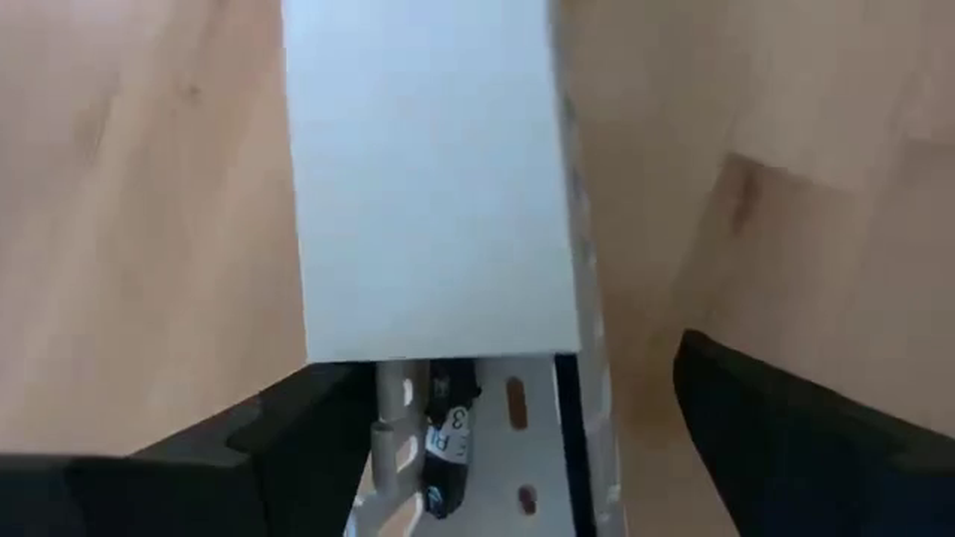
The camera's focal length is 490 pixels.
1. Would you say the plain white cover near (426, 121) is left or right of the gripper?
Left
